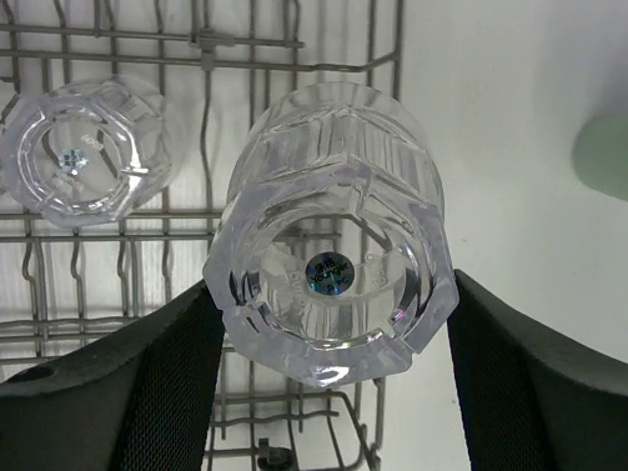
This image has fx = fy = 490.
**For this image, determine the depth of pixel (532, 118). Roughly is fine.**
Pixel (532, 118) appears at a camera distance of 36 centimeters.

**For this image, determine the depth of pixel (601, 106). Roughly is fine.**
Pixel (601, 106) appears at a camera distance of 36 centimeters.

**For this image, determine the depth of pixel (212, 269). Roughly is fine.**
Pixel (212, 269) appears at a camera distance of 13 centimeters.

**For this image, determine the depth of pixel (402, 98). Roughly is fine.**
Pixel (402, 98) appears at a camera distance of 34 centimeters.

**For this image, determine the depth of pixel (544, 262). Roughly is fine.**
Pixel (544, 262) appears at a camera distance of 39 centimeters.

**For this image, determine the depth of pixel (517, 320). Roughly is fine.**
Pixel (517, 320) appears at a camera distance of 10 centimeters.

